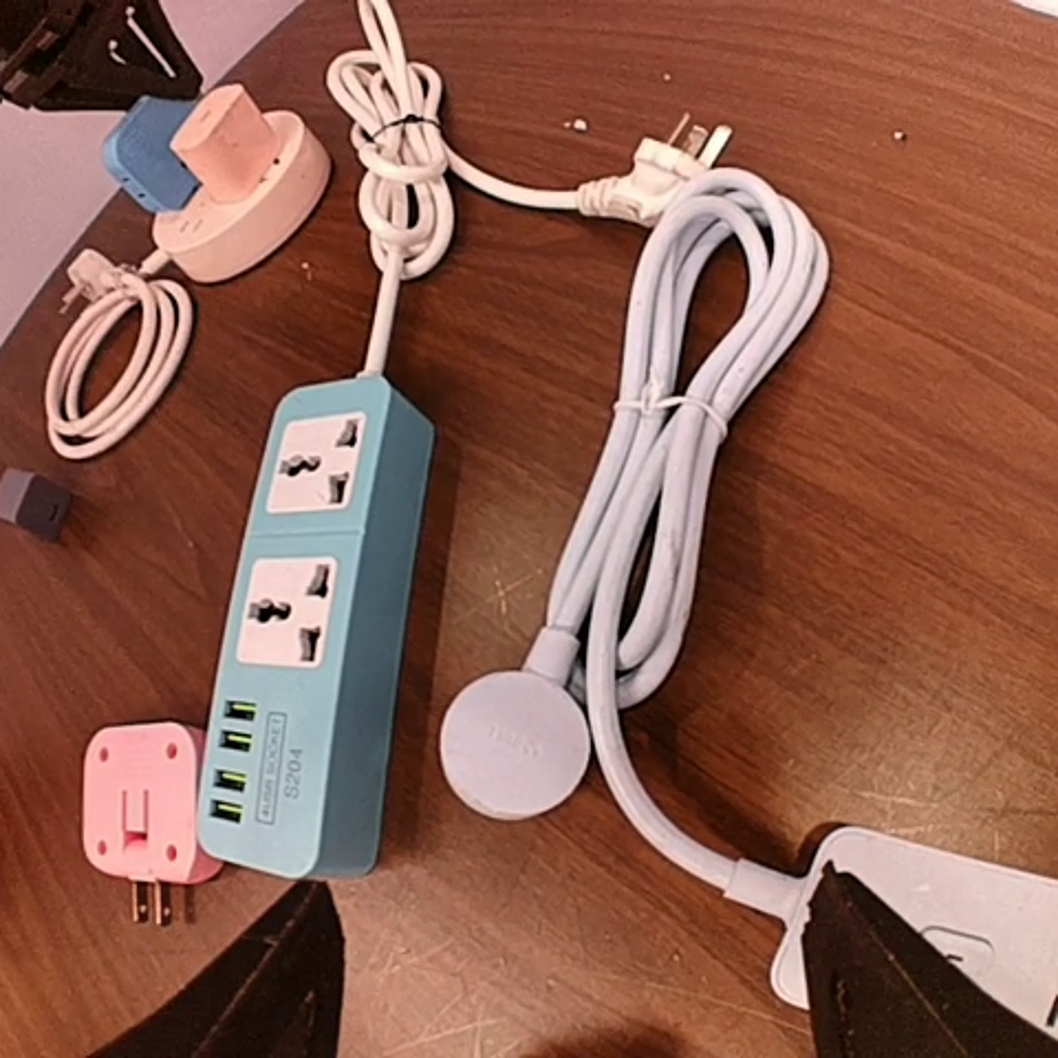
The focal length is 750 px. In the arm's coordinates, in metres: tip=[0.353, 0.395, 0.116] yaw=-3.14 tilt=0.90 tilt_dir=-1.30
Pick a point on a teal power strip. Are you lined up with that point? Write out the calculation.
Teal power strip: at (318, 611)
Where the gripper would land, going straight down: (698, 887)
Offset right in the picture ≈ -0.100 m
Offset up in the picture ≈ 0.077 m
Picture right, in the arm's axes = (cos(yaw), sin(yaw)) = (cos(-3.14), sin(-3.14)) = (-1.000, -0.002)
Picture up, in the arm's axes = (-sin(yaw), cos(yaw)) = (0.002, -1.000)
Move = offset right · picture right + offset up · picture up = -0.100 · (-1.000, -0.002) + 0.077 · (0.002, -1.000) = (0.100, -0.077) m
New position = tip + move = (0.353, 0.395) + (0.100, -0.077) = (0.453, 0.318) m
Length of the move = √(0.100² + (-0.077)²) = 0.126 m
Lined up (within 0.02 m)? 0.126 ≥ 0.02, so no
